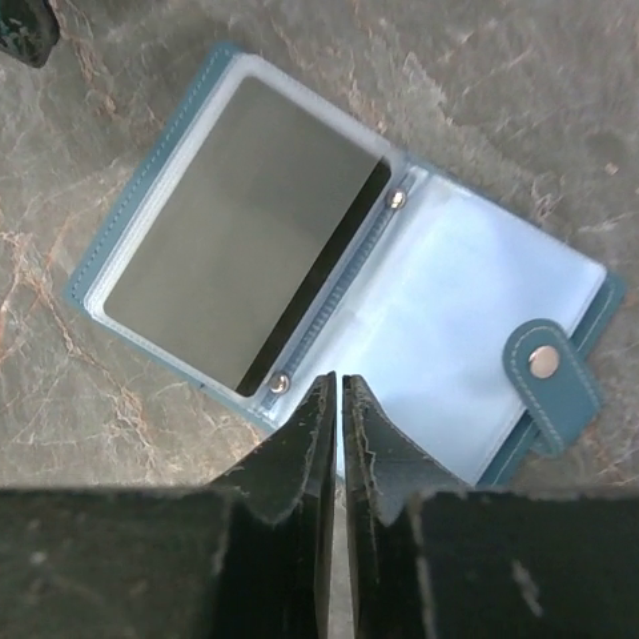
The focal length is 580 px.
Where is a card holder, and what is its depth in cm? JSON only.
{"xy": [458, 292], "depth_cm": 17.8}
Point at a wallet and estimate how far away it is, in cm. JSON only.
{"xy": [298, 256], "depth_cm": 17.7}
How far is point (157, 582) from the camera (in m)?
0.030
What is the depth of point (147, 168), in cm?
19.0
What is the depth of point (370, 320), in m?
0.184
